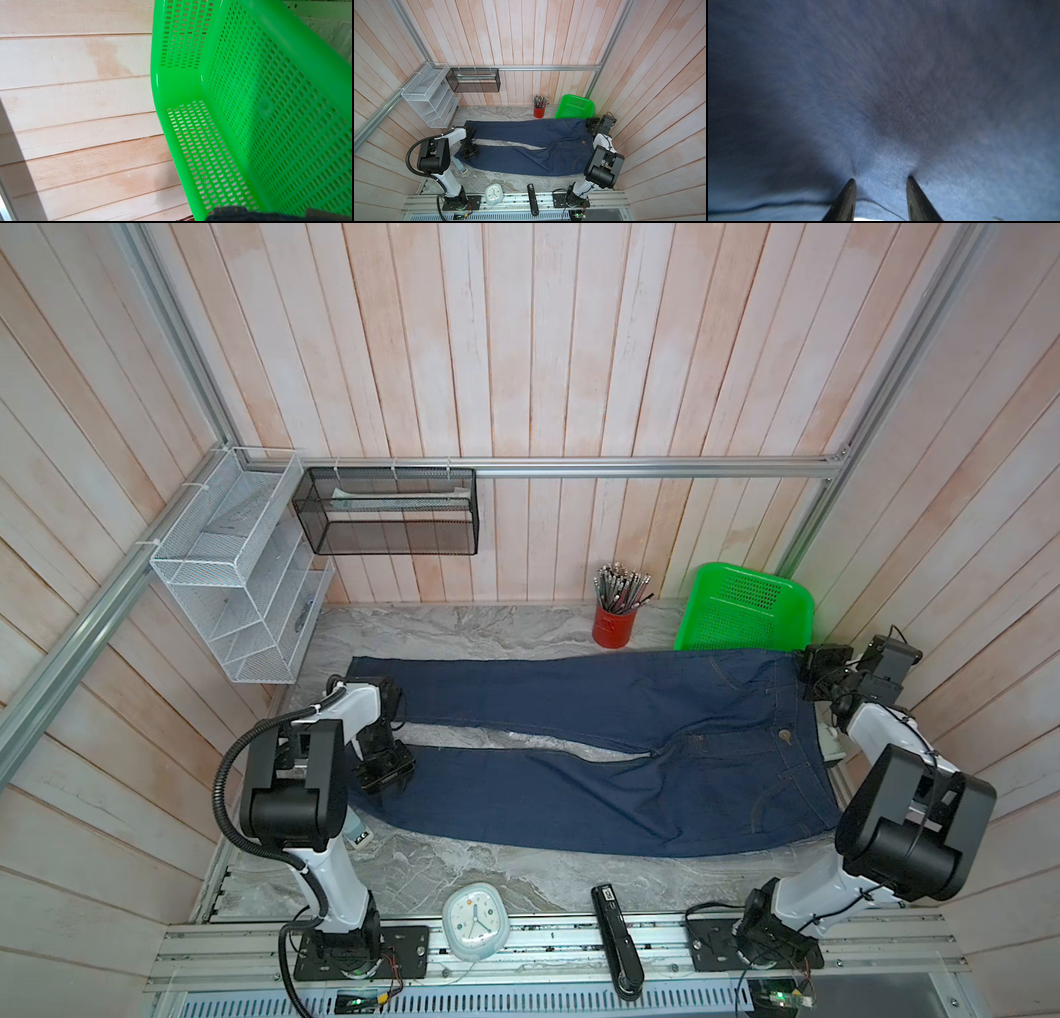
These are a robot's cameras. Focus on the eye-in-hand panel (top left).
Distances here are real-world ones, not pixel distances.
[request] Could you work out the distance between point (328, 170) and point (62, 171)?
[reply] The distance is about 0.431 m.
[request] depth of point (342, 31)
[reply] Looks like 0.181 m.
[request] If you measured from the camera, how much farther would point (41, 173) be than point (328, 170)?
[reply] Estimated 0.224 m.
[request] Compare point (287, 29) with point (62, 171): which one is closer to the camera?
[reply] Point (287, 29) is closer to the camera.
